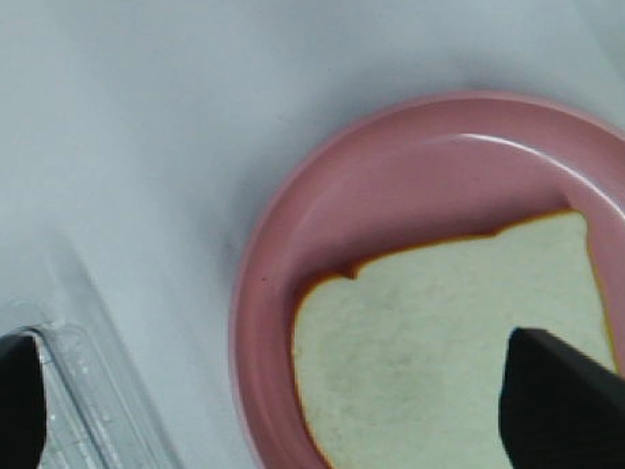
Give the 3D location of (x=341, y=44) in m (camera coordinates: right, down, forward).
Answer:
(0.014, -0.088, 0.311)

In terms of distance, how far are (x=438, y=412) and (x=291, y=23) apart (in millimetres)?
183

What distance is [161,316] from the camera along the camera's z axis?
307 mm

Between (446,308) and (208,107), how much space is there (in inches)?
5.50

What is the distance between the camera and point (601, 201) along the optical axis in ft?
0.97

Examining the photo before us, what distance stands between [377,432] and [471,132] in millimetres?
133

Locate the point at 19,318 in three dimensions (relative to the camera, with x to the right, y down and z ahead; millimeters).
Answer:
(-135, 39, 306)

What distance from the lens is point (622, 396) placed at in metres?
0.10

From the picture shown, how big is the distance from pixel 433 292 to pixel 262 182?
9.1cm

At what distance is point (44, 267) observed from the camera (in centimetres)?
30.7

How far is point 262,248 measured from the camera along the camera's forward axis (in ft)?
0.94

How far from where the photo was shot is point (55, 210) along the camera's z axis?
308 mm

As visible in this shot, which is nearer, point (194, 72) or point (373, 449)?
point (373, 449)

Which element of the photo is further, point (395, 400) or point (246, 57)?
point (246, 57)

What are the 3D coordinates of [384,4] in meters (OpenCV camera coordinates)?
(0.033, -0.107, 0.311)

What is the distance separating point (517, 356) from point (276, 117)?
213 mm

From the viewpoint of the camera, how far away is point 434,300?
0.28 meters

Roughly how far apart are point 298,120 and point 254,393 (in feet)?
0.40

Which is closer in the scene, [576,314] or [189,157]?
[576,314]

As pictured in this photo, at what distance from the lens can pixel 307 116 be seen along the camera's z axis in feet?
1.02

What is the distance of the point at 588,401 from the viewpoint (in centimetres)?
9.7
